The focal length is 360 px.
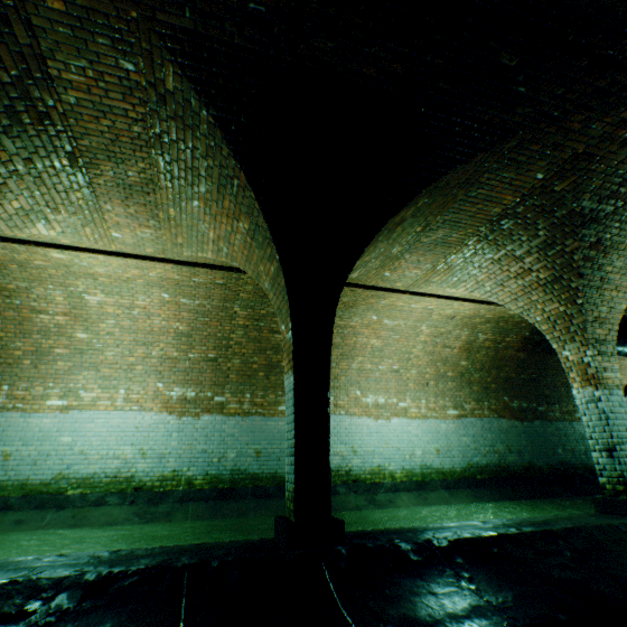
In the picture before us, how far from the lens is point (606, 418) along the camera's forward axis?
5497mm

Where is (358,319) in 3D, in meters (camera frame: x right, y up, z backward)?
(1.16, -0.17, -9.19)

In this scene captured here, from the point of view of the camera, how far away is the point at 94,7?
3049 mm

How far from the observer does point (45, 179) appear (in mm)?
4637

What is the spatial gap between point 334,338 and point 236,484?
4183mm

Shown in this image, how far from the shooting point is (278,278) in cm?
465

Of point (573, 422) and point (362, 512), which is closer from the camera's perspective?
point (362, 512)

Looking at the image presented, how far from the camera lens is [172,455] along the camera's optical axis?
791 centimetres

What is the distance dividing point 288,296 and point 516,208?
3.78 metres

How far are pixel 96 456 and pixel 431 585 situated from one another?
281 inches

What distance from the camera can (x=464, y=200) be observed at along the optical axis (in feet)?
17.5

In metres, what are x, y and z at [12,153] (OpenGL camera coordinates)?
(-3.43, 1.81, -4.16)

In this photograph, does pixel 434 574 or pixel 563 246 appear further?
pixel 563 246

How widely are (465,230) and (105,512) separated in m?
8.49

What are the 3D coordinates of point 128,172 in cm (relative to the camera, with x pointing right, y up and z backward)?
(-241, 182, -474)

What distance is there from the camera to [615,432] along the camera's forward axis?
17.7 ft

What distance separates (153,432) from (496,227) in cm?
800

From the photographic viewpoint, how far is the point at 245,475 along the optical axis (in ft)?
26.9

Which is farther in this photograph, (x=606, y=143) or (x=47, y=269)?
(x=47, y=269)

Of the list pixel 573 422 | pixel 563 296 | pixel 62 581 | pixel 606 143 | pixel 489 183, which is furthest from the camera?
pixel 573 422

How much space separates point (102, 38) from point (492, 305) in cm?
859

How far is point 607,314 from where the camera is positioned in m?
5.98

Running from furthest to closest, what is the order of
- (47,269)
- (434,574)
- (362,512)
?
(362,512) → (47,269) → (434,574)
